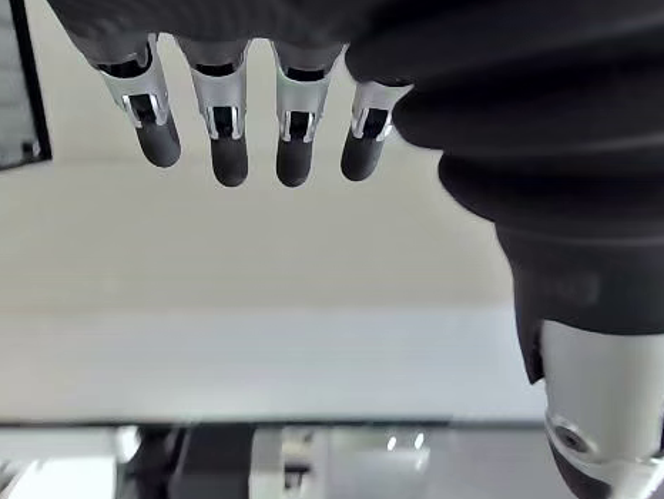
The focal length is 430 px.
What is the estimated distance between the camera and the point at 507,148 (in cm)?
6.1

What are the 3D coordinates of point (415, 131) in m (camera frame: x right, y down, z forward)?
(0.013, -0.019, 0.069)

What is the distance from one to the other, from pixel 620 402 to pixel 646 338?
0.110 ft

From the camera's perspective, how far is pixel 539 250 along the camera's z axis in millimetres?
78

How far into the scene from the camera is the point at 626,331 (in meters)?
0.082

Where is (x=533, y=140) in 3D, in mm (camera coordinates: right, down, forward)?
(26, -14, 57)

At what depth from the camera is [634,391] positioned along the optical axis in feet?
0.310

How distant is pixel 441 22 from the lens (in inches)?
2.00

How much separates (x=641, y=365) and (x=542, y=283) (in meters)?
0.027

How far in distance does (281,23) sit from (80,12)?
3.3 centimetres

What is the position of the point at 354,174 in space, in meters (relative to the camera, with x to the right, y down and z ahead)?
(0.010, -0.035, 0.200)

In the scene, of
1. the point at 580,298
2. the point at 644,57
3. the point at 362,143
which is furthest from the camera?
the point at 362,143

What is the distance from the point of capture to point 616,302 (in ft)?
0.257

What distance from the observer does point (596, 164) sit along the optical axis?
0.061 meters

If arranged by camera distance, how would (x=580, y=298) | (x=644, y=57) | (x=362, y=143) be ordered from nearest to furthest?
(x=644, y=57)
(x=580, y=298)
(x=362, y=143)

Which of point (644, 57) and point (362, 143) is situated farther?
point (362, 143)

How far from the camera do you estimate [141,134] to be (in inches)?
6.49

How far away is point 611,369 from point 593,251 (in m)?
0.035

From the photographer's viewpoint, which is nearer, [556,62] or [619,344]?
[556,62]

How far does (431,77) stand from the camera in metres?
0.060

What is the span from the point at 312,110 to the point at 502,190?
10.4 cm
